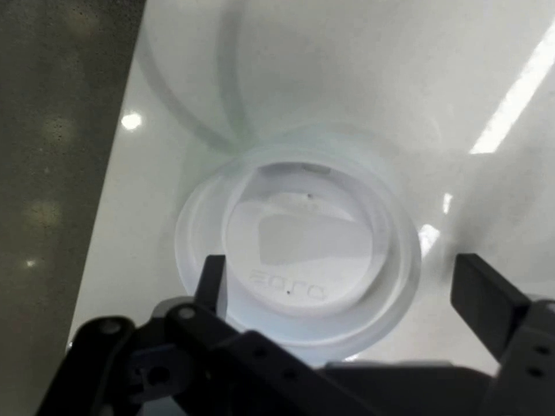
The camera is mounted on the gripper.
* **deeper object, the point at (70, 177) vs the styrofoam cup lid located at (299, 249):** The point at (70, 177).
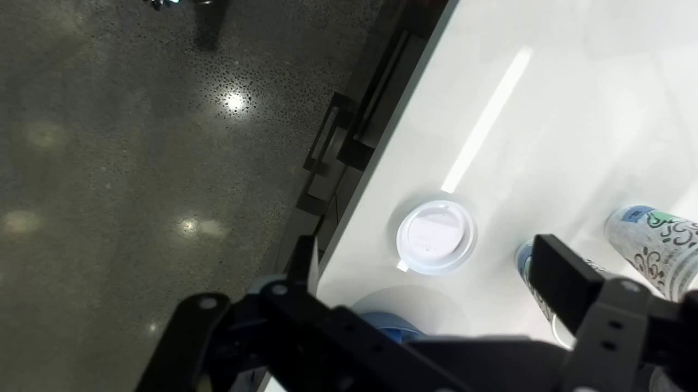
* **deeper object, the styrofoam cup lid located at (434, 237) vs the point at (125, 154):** The point at (125, 154).
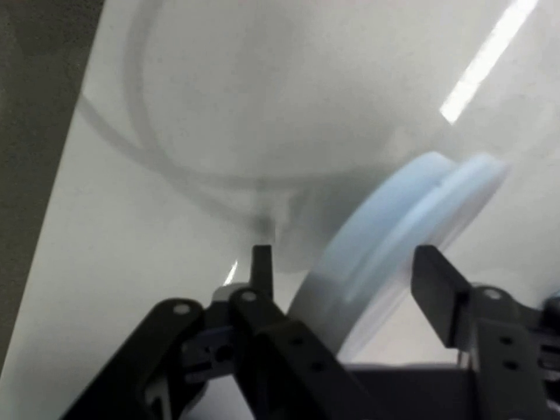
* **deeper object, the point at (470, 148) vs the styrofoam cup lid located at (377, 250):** The point at (470, 148).
